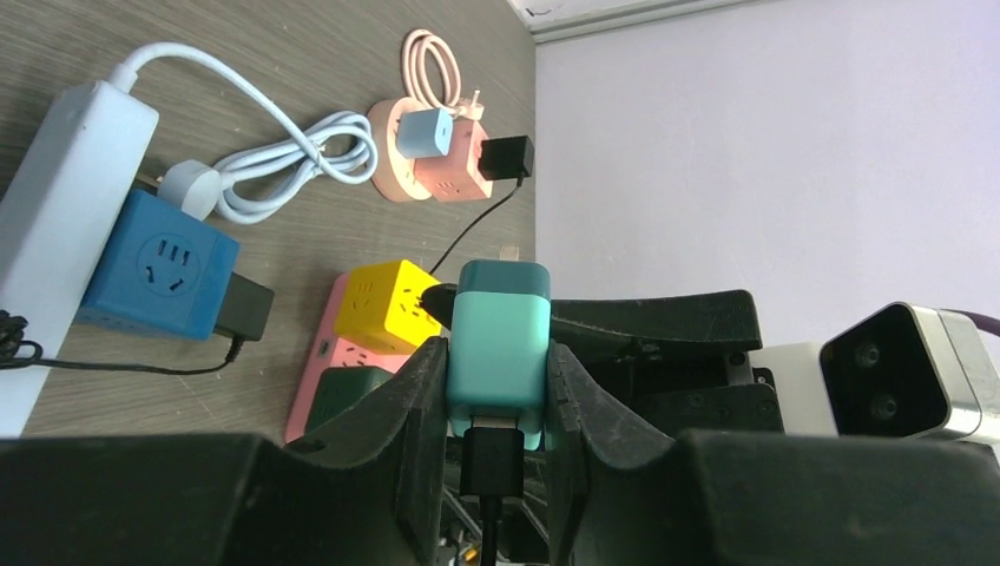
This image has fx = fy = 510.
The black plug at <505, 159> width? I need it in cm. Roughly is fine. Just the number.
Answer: 5
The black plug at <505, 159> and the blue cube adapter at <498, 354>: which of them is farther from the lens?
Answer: black plug
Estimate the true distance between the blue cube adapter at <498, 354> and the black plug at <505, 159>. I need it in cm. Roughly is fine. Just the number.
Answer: 39
